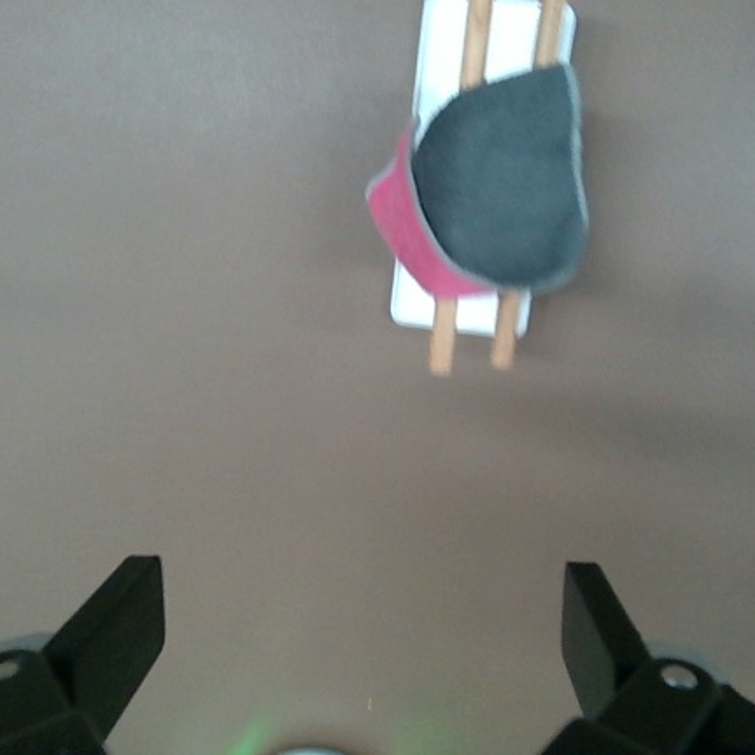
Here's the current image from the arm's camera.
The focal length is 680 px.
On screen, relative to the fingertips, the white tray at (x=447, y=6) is higher.
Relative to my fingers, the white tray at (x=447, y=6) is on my right.
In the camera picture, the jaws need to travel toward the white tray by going up.
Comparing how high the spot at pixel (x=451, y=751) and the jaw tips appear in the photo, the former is lower.
